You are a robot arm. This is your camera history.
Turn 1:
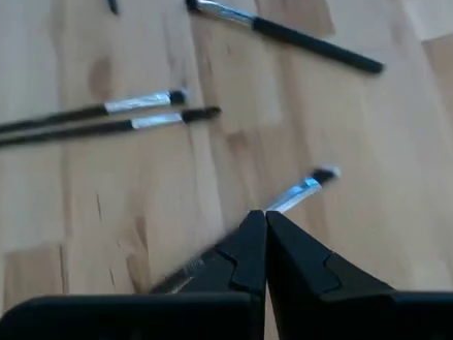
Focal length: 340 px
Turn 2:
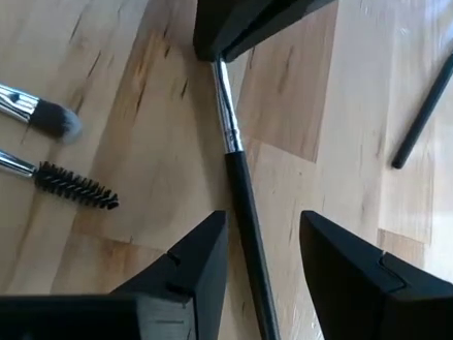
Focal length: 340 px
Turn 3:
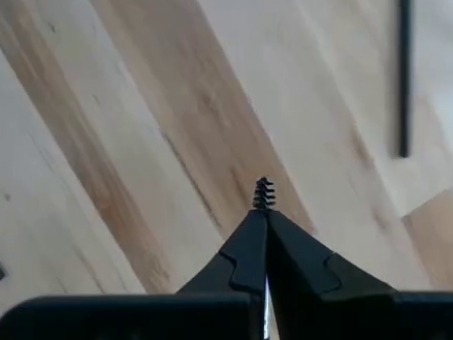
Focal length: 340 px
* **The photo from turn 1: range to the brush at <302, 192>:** 17.9 centimeters.
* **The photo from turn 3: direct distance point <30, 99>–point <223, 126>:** 8.4 centimeters.
